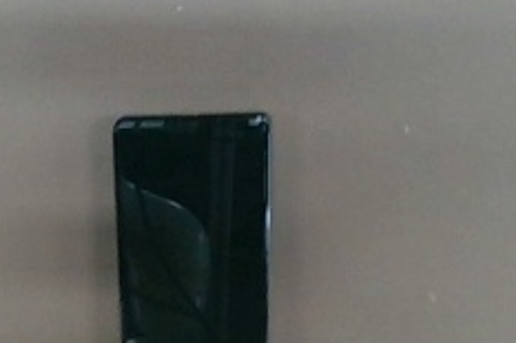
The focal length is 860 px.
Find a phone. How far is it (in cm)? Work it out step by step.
Pixel: (189, 173)
Edge pixels: (118, 268), (266, 268)
Apparent size = 266 − 118 = 148 px
Actual size ≈ 6.9 cm
Distance from the camera = focal length × actual size ÷ apparent size = 860 × 6.9 ÷ 148 = 40.1 cm
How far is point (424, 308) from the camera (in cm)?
41.9
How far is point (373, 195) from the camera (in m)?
0.402
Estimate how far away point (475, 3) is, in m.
0.375
